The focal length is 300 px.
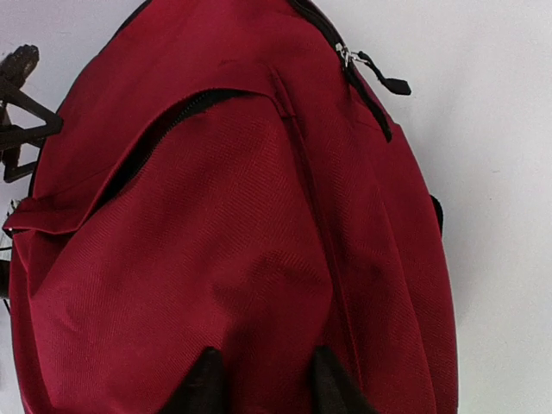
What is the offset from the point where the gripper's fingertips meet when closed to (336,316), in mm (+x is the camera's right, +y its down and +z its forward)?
(22, -12, 6)

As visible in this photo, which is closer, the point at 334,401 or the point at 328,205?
the point at 334,401

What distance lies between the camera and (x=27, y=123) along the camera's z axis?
396mm

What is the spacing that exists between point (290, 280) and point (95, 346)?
92 millimetres

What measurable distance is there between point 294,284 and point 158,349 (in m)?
0.056

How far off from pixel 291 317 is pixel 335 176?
2.40 inches

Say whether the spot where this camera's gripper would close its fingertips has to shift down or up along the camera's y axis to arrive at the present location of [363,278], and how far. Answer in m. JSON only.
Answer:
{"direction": "up", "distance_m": 0.023}

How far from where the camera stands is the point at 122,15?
45.0 centimetres

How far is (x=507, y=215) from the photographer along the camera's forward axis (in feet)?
0.596

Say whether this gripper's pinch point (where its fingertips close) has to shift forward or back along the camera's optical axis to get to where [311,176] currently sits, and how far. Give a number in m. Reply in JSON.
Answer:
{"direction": "forward", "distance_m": 0.026}

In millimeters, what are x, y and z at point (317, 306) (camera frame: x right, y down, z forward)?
(15, 31, 90)

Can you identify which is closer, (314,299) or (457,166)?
(314,299)

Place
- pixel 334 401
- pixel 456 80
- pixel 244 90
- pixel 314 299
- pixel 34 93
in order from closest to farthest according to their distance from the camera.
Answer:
pixel 334 401 → pixel 314 299 → pixel 244 90 → pixel 456 80 → pixel 34 93

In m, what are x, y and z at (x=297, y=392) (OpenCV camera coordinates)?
(0.008, 0.055, 0.077)

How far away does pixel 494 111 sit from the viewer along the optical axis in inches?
7.85

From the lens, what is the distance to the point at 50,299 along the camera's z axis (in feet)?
0.381

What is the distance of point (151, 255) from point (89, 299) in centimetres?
4.0

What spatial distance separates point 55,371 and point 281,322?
5.06 inches

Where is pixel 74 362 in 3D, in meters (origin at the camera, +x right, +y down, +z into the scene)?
(-0.093, 0.074, 0.108)

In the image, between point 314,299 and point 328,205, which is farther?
point 328,205

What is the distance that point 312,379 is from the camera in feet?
0.262

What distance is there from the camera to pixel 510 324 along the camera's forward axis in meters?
0.162

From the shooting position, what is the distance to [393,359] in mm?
96

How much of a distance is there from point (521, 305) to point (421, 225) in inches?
5.29

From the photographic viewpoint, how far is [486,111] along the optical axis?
0.664 ft

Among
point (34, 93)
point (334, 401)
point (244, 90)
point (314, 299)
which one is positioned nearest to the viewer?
point (334, 401)

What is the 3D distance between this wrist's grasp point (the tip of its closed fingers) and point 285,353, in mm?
14
